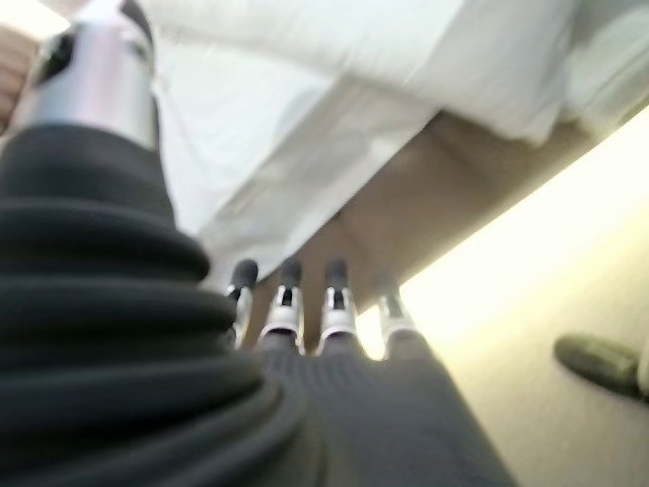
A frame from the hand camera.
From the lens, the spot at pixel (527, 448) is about 45 cm away.
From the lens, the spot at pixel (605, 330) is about 44 cm away.
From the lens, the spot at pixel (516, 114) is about 34 cm away.
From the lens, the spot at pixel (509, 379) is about 49 cm away.
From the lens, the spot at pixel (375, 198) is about 50 cm away.
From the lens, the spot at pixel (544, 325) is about 48 cm away.
